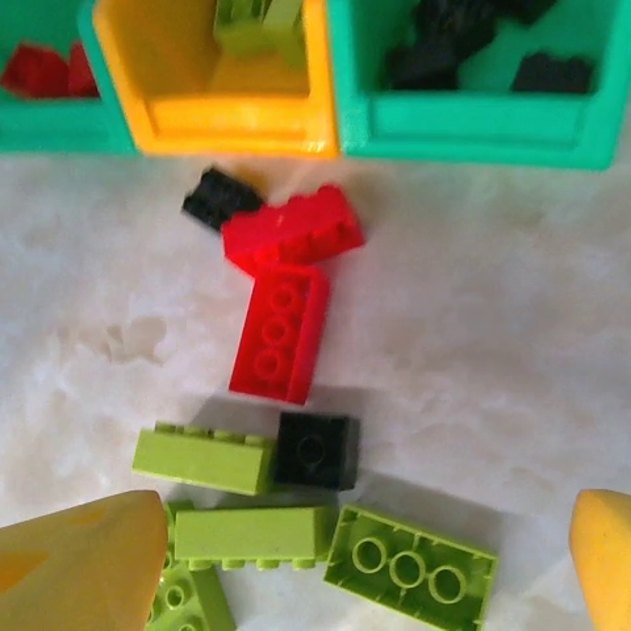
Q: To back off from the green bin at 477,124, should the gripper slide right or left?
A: left
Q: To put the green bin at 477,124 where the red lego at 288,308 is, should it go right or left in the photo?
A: left
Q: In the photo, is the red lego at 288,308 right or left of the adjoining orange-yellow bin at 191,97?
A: right
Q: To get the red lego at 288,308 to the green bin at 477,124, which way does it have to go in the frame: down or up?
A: up
